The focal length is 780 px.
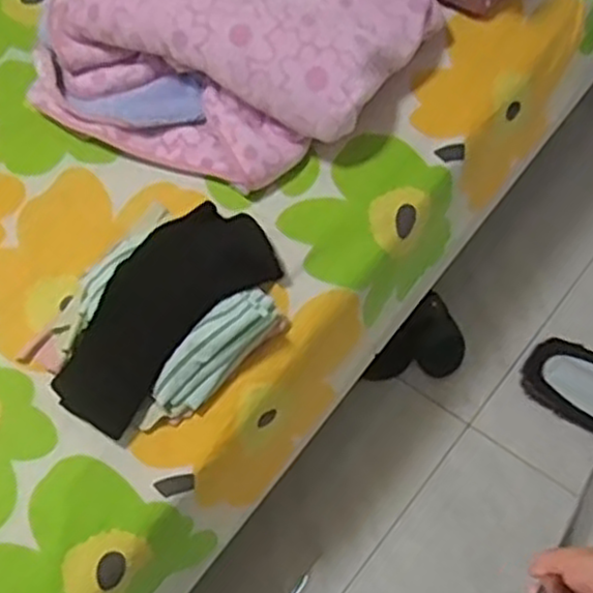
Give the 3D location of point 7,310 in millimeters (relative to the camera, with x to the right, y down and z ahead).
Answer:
(-408, 23, 1120)

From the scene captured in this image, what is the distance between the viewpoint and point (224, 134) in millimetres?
1144

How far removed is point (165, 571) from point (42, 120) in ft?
2.39

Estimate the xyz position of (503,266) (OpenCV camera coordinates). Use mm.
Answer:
(442, -61, 1663)

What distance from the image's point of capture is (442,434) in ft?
4.87

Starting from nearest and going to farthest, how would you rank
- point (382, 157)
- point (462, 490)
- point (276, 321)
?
point (276, 321)
point (382, 157)
point (462, 490)

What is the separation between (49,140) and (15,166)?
0.07m

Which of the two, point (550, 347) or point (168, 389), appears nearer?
point (168, 389)

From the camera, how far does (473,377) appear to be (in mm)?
1530

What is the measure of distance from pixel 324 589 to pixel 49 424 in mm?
644

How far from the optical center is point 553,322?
5.388 ft

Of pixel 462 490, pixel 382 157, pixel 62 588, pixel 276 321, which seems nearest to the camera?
pixel 62 588

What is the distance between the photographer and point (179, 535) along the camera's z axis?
100.0cm

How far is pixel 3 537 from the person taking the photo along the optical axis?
95.3cm

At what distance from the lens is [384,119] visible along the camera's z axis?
1189 millimetres

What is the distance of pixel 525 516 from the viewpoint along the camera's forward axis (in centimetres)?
141.1

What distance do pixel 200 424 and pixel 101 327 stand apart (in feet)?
0.61

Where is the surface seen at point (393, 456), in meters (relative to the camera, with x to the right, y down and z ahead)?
(0.188, 0.310, 1.470)

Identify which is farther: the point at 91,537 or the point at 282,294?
the point at 282,294

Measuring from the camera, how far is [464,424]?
148.5 cm

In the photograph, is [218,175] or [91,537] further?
[218,175]

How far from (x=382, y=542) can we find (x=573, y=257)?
0.75m

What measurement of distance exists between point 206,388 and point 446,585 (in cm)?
68.6
